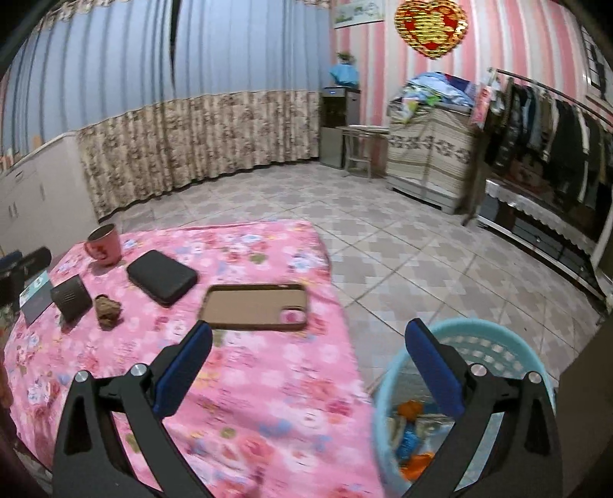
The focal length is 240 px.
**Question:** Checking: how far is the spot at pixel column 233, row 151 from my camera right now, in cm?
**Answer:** 233.7 cm

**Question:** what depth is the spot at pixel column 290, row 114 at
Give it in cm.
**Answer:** 246.1 cm

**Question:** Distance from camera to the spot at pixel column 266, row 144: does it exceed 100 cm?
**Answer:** yes

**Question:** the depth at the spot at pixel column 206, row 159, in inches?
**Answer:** 86.0 in

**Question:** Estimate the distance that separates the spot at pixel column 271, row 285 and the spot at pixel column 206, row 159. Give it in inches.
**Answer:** 92.0 in

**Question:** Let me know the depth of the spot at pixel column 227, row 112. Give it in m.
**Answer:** 2.062 m

